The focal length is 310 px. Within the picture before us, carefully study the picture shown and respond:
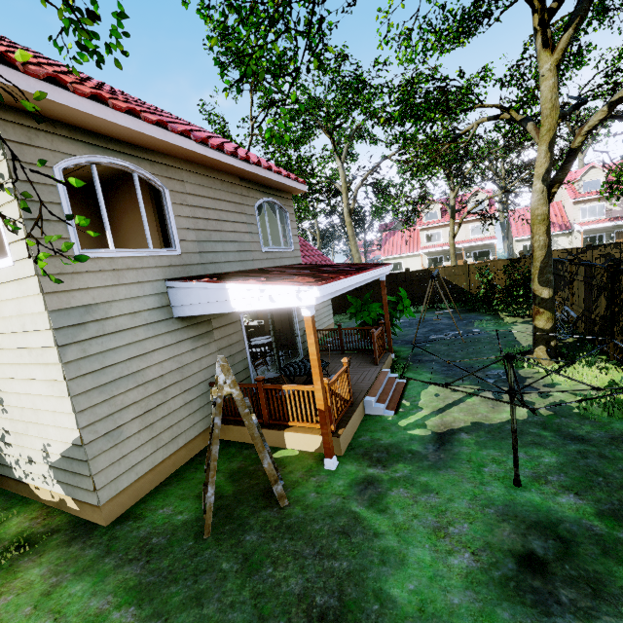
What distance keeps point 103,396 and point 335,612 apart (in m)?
4.24

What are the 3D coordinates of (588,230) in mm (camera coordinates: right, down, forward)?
(28450, -8350, 32000)

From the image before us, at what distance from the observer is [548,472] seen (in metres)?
4.55

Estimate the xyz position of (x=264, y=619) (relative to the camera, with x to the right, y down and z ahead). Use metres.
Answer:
(-0.48, 3.14, 3.17)

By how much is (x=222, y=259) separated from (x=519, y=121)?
28.7ft

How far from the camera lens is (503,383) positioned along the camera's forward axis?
24.9ft

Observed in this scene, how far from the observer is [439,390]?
25.1 feet

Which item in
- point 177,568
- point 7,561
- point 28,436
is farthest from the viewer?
point 28,436

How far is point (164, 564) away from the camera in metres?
3.98

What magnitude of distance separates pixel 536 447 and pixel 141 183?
372 inches

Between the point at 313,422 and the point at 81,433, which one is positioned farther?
the point at 313,422

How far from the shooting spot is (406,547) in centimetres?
372

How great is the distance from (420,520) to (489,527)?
31.7 inches

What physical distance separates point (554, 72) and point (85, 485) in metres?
12.2

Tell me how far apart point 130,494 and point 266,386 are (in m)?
2.80

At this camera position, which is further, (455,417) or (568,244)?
(568,244)

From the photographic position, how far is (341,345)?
1063 centimetres

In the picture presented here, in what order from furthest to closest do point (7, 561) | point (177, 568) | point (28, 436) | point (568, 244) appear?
point (568, 244) → point (28, 436) → point (7, 561) → point (177, 568)

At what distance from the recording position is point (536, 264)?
25.8 ft

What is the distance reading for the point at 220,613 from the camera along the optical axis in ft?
10.8

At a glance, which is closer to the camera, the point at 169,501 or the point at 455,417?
the point at 169,501

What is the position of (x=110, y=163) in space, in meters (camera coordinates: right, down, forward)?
(-3.36, -2.48, 5.21)

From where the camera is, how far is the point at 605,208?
102ft
